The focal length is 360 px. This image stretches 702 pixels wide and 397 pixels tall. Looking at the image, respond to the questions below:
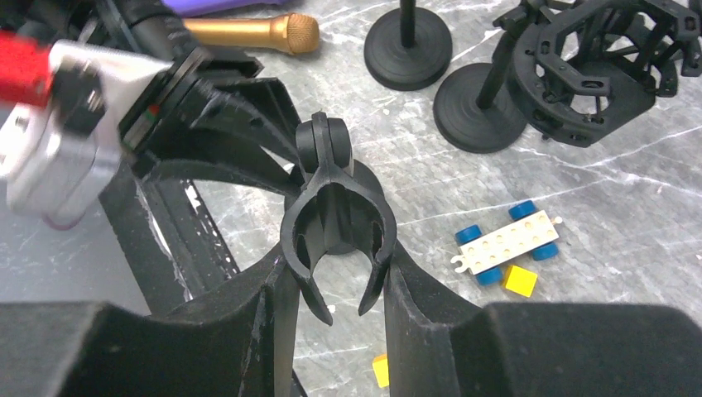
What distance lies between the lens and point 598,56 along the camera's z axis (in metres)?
0.261

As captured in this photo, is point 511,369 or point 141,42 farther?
point 141,42

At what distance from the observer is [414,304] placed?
3.01 inches

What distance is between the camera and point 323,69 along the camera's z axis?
1.532ft

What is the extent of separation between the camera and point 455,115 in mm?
414

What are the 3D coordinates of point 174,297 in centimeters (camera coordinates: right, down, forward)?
(-22.2, 12.2, 43.3)

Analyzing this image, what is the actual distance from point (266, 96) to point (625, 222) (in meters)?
0.393

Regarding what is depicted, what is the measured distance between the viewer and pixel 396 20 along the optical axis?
0.448 meters

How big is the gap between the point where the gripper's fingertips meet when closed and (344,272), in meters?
0.277

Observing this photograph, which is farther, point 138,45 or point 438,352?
point 138,45

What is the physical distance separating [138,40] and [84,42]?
1.18 inches

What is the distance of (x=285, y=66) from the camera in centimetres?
47.5

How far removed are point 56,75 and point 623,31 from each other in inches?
12.89

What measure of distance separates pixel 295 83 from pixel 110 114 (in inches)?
13.43

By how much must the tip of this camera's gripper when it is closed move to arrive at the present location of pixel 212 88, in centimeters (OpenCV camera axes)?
(-6.8, -7.3, 3.2)

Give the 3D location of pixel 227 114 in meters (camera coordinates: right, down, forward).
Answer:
(-0.070, -0.044, 0.192)

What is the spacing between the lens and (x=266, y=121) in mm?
217

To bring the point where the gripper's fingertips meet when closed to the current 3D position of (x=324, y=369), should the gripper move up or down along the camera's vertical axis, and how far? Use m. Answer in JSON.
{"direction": "down", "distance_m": 0.175}

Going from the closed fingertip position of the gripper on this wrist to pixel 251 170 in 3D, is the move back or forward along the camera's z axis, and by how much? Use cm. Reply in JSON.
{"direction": "forward", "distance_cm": 9.8}

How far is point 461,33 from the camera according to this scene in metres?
0.450

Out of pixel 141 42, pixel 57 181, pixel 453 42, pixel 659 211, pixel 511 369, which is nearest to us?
pixel 511 369

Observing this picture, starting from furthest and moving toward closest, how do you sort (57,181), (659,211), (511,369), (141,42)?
1. (659,211)
2. (141,42)
3. (57,181)
4. (511,369)

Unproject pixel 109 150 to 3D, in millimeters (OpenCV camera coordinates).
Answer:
(-97, -18, 140)

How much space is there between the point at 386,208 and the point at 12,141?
5.67 inches

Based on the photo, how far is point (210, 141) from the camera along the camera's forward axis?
225 millimetres

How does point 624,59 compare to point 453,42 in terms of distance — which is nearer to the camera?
point 624,59

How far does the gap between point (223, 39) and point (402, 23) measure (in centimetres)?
23.7
